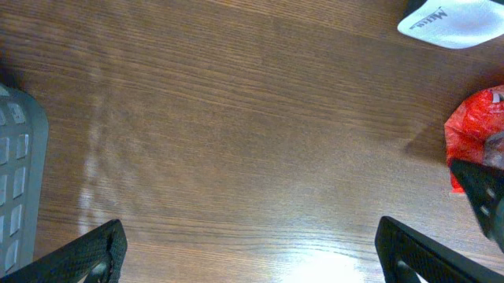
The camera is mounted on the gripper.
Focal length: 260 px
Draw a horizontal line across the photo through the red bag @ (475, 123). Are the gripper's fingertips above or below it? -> Below.
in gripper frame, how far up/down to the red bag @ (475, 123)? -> Down by 3.5 cm.
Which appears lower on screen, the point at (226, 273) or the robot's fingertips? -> The point at (226, 273).
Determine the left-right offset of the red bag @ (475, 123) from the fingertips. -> Right by 25.3 cm.
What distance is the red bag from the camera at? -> ~28.7 cm.
